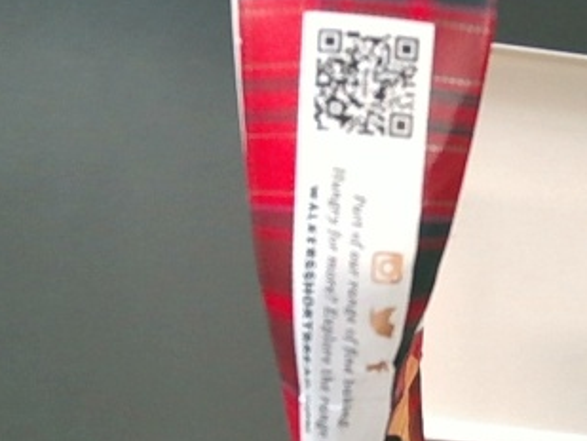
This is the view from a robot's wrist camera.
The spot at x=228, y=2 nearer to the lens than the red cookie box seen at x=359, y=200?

no

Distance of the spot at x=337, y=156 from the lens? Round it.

Roughly 10 cm.

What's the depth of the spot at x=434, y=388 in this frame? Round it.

Around 49 cm.

